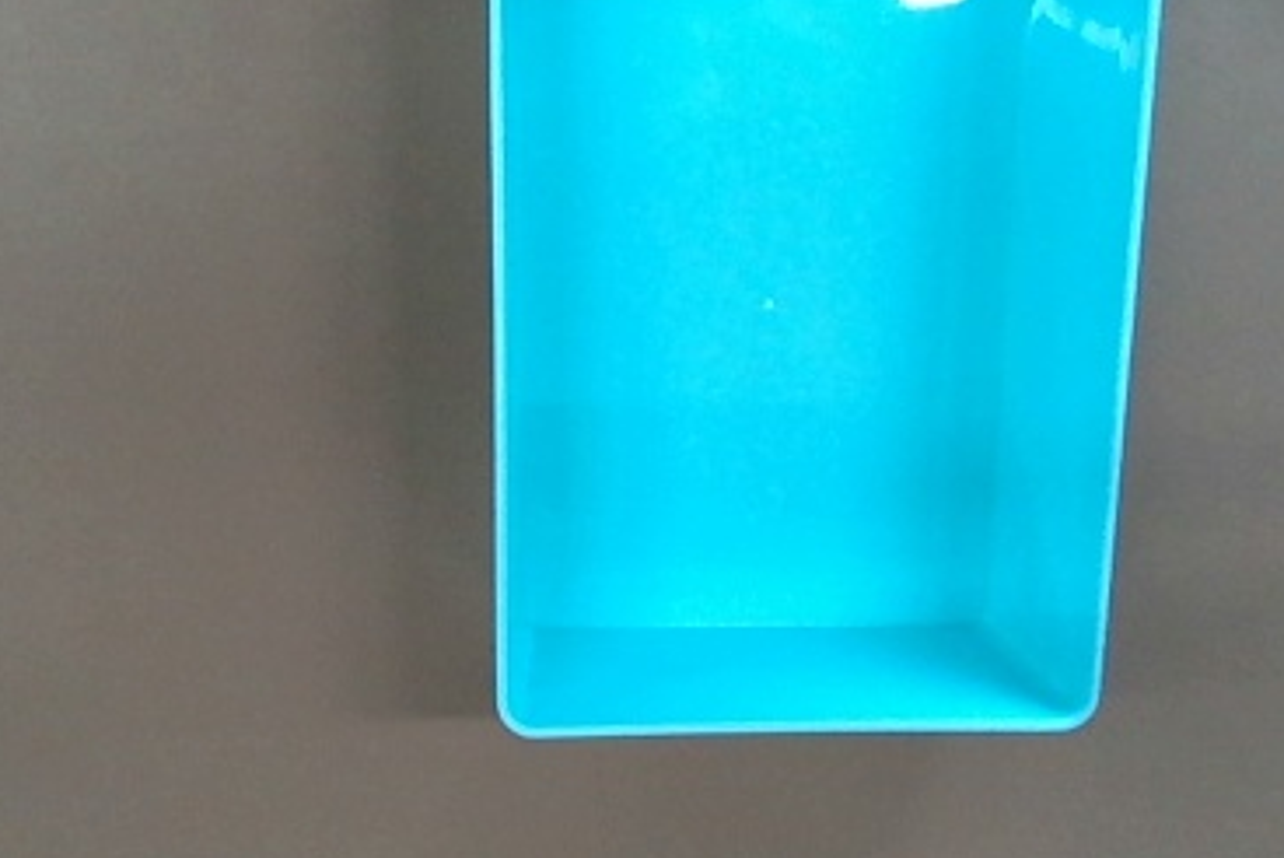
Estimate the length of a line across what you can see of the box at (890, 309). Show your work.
Physical size: about 26.0 cm
Edge pixels: (495, 309), (1135, 309)
Size in pixels = 1135 - 495 = 640 px
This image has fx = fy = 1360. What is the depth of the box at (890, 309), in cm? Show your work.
Distance from the camera = focal length * physical size / size in pixels = 1360 * 26.0 / 640 = 55.2 cm
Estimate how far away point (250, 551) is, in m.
0.630
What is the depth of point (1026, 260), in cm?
58.7
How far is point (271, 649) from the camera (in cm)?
64.0
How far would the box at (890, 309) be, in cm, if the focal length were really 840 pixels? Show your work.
Distance from the camera = focal length * physical size / size in pixels = 840 * 26.0 / 640 = 34.1 cm
